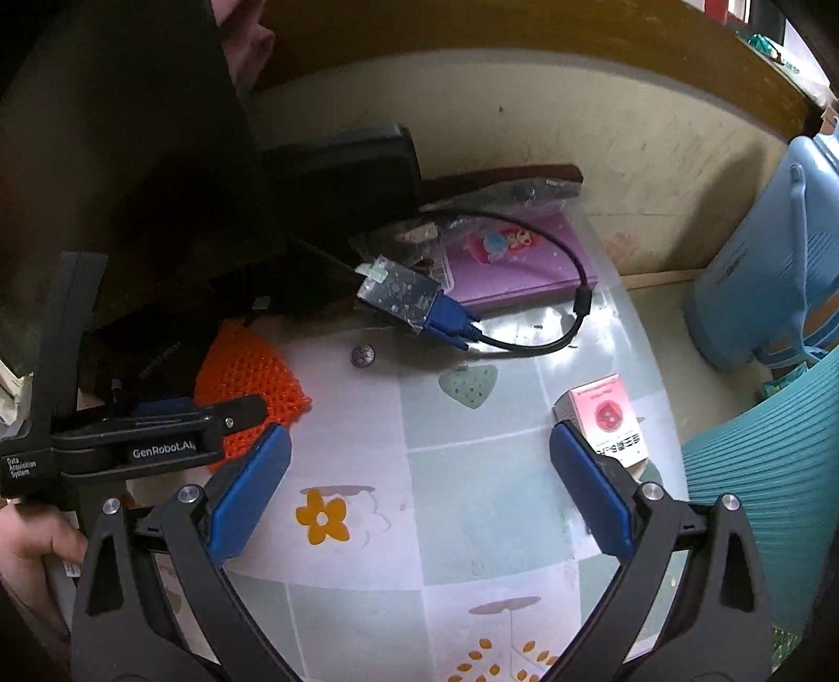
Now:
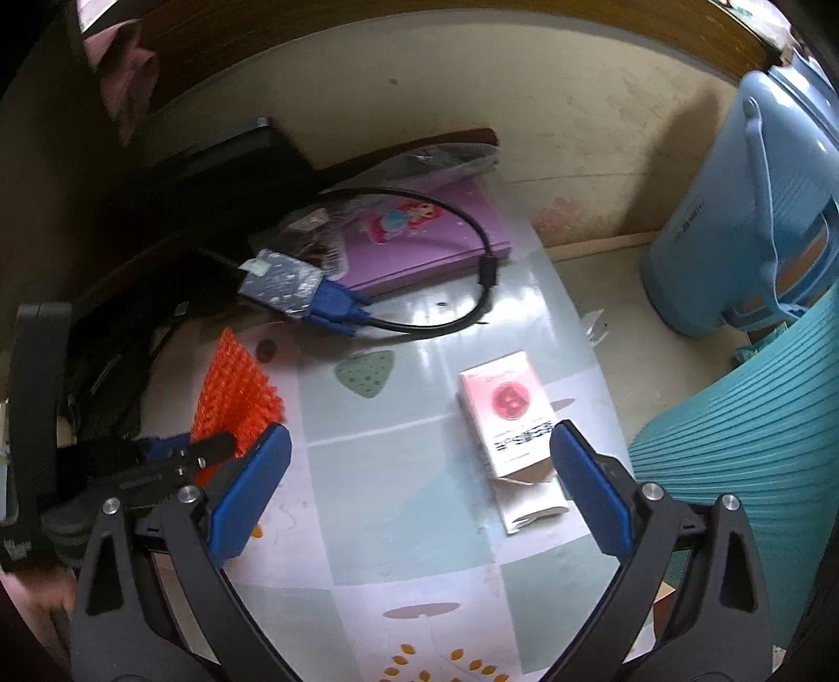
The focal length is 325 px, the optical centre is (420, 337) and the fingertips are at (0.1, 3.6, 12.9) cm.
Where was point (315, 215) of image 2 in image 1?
[427, 230]
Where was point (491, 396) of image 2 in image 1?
[594, 411]
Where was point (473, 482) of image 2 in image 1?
[561, 487]
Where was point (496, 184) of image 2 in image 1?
[579, 218]
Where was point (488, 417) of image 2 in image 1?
[592, 429]
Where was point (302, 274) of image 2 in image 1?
[420, 286]
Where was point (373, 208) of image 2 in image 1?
[480, 230]
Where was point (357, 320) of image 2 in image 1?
[471, 336]
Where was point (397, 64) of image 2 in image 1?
[502, 93]
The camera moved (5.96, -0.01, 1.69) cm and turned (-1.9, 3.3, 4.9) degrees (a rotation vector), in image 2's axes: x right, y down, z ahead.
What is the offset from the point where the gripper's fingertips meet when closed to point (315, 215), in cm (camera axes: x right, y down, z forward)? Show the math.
In image 1: (427, 230)
Lens distortion: too large to triangulate
Estimated depth ≈ 21.7 cm
Right of the camera ≈ -7.7 cm
Down from the camera ≈ -8.9 cm
Offset = (right, down, depth) - fingertips = (-7.7, -8.9, 21.7) - (0.1, 3.6, 12.9) = (-7.8, -12.5, 8.8) cm
Between the fingers? no
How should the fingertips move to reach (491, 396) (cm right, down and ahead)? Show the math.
In image 1: (594, 411)
Lens distortion: too large to triangulate
Estimated depth ≈ 15.6 cm
Right of the camera = (x - centre x) × depth / focal length = (491 - 420) × 15.6 / 325 = 3.4 cm
Down from the camera = (y - centre y) × depth / focal length = (396 - 337) × 15.6 / 325 = 2.8 cm
Offset = (right, down, depth) - fingertips = (3.4, 2.8, 15.6) - (0.1, 3.6, 12.9) = (3.3, -0.8, 2.7) cm
Between the fingers? no
